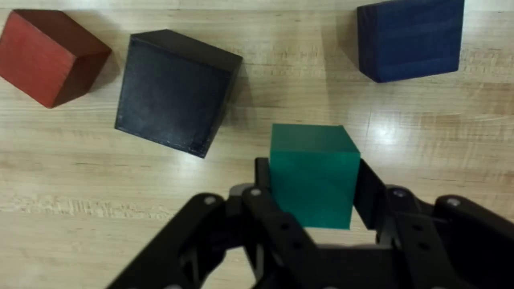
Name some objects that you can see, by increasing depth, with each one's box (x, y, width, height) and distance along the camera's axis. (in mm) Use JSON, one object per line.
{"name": "blue cube", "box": [357, 0, 107, 83], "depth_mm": 186}
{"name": "black cube", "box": [115, 30, 127, 128], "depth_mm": 188}
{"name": "red cube", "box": [0, 10, 111, 98], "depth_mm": 207}

